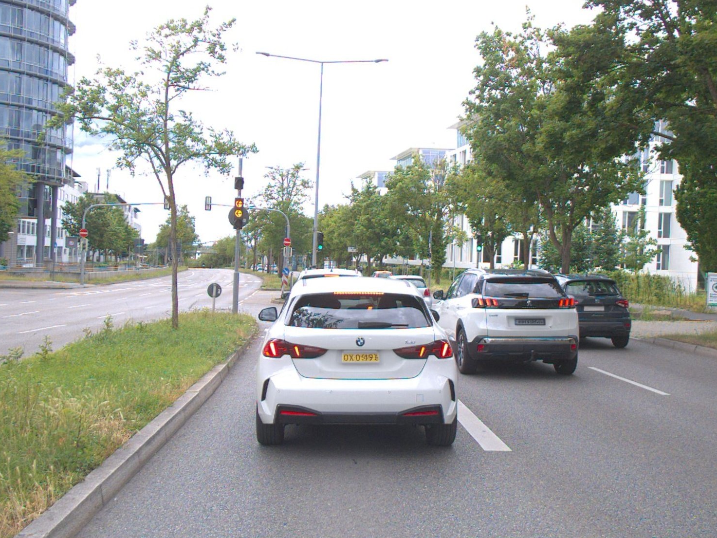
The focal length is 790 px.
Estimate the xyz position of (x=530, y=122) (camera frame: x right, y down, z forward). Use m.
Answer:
(7.31, -5.93, 33.49)

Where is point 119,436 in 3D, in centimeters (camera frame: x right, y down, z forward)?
(-192, 129, 631)

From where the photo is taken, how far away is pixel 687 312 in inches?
1175

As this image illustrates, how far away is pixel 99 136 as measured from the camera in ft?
46.1

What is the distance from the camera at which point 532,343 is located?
10.9 m

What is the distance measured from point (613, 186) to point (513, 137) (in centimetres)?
462

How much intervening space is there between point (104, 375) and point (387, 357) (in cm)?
436

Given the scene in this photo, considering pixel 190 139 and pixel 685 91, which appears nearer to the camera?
pixel 190 139

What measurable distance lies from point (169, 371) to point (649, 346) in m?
11.2

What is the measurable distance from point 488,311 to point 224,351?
4.42 metres

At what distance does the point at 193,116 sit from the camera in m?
15.7

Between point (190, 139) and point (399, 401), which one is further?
point (190, 139)

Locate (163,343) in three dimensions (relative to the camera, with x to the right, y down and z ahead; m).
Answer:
(-3.40, 1.23, 13.70)

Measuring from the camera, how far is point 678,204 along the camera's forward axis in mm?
33315

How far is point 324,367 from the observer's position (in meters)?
6.49

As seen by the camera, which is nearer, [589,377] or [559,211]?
[589,377]

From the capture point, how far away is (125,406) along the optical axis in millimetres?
7669

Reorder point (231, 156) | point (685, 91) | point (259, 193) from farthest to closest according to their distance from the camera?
point (259, 193) > point (685, 91) > point (231, 156)

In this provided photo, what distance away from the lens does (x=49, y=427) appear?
6206 mm

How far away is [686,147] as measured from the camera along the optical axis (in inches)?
733

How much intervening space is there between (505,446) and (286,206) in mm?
58935

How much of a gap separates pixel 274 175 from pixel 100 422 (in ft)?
240

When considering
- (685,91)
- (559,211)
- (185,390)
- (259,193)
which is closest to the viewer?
(185,390)
